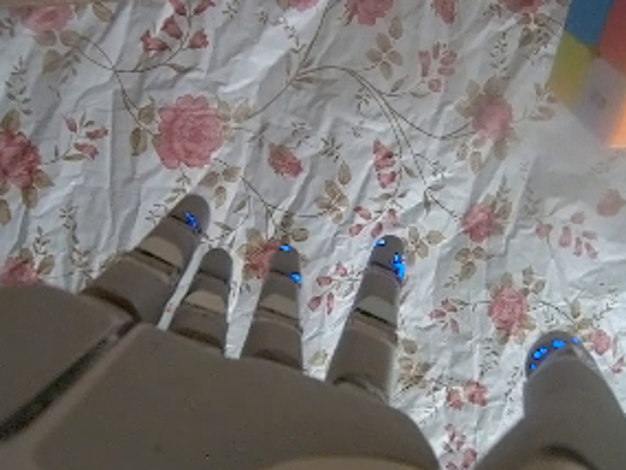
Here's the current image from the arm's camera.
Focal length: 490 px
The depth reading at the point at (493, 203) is 0.64 meters.
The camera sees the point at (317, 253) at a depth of 0.62 meters.
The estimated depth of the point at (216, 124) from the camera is 0.59 meters.
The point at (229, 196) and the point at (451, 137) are 0.29 meters apart.
